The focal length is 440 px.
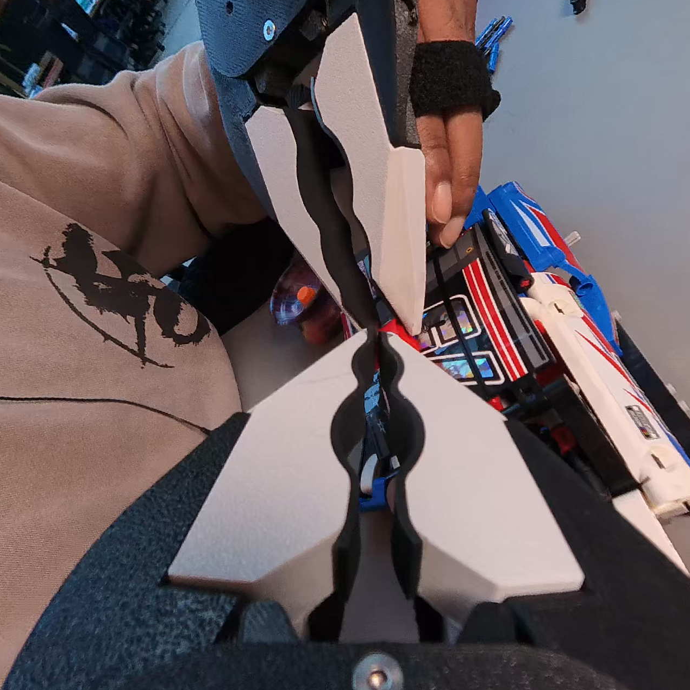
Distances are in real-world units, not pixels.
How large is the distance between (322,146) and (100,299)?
0.237m

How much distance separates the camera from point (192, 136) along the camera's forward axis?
1.203 ft

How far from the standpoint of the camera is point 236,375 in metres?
0.394

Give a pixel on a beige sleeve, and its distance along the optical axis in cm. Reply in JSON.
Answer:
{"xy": [29, 248], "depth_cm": 32.9}

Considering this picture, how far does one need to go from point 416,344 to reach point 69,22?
5.570m

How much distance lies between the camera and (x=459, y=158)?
0.166 metres

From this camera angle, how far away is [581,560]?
0.202ft

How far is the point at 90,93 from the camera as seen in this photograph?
0.377m

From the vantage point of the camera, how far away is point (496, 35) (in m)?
0.322

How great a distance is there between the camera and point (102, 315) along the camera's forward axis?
0.333 metres

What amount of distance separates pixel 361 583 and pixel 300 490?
0.178 meters

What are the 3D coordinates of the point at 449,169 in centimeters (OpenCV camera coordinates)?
(4.0, -6.4, 16.4)

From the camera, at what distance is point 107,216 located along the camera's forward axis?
0.377 metres

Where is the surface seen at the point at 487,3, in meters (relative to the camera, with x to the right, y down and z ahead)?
(0.115, -0.266, 0.356)
